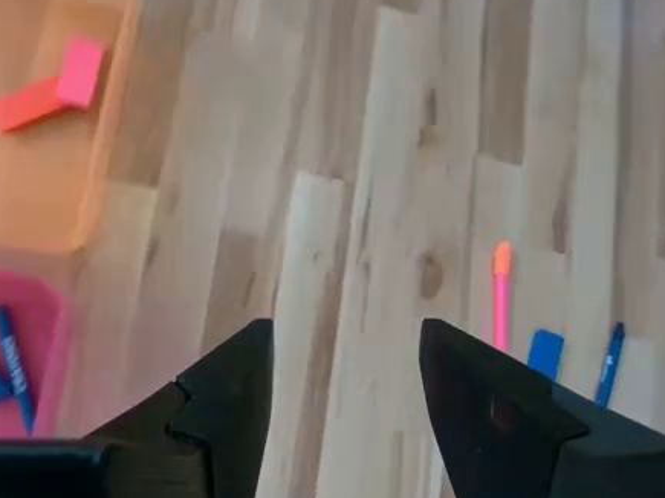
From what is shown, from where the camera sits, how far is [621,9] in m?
0.439

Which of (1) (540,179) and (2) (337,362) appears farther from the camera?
(1) (540,179)

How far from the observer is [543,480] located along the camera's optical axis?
6.3cm

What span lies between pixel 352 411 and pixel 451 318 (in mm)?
97

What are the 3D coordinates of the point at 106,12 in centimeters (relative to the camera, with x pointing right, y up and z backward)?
(-14.9, 15.6, -32.1)

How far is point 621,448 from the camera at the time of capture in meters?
0.058

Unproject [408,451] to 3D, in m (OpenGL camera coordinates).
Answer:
(0.052, -0.139, -0.338)

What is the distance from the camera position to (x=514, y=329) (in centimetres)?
37.1

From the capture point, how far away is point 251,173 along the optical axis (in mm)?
334

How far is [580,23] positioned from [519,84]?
8.8 centimetres

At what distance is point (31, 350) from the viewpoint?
0.283 metres

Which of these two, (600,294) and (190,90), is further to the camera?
(600,294)

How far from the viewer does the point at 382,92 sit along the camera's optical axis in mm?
369

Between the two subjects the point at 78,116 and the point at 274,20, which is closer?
the point at 78,116

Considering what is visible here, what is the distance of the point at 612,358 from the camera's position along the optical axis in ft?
1.268

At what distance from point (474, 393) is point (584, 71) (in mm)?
424

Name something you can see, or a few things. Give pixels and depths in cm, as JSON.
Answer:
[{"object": "pink-red eraser", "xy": [80, 72], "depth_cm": 30.1}, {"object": "orange stick", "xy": [26, 104], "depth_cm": 29.3}]

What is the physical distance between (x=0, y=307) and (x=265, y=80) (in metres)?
0.221
